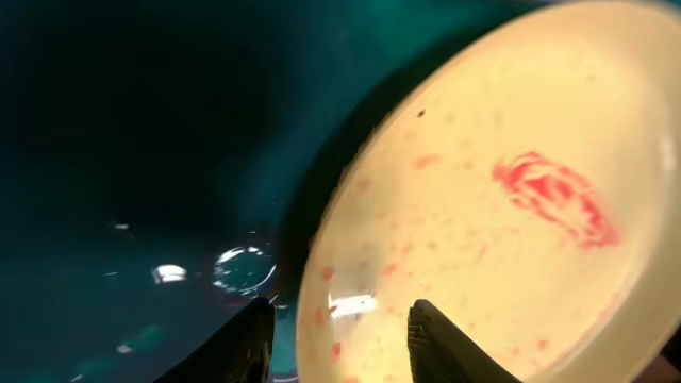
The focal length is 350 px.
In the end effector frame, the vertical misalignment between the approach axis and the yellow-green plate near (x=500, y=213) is 0.5 centimetres up.
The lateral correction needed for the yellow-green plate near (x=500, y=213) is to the right.
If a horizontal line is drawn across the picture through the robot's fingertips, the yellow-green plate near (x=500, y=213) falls above it.
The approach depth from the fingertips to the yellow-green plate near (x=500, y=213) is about 4.9 centimetres.
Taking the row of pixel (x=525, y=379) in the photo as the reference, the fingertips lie above it.
